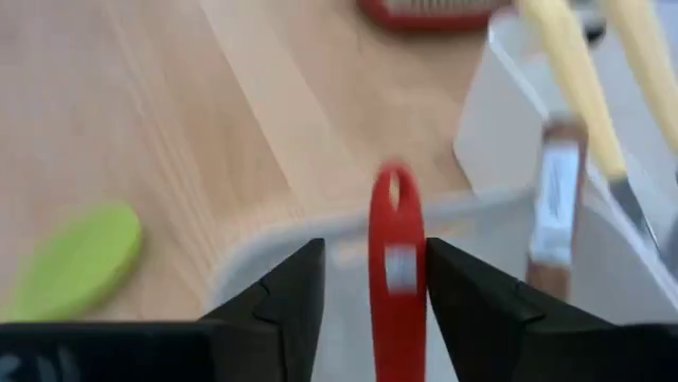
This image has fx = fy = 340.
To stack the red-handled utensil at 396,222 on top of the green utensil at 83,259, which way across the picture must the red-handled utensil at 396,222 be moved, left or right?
left
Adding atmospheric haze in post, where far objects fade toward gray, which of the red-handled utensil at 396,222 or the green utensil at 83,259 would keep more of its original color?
the red-handled utensil
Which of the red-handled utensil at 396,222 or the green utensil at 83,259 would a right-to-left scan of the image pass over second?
the green utensil
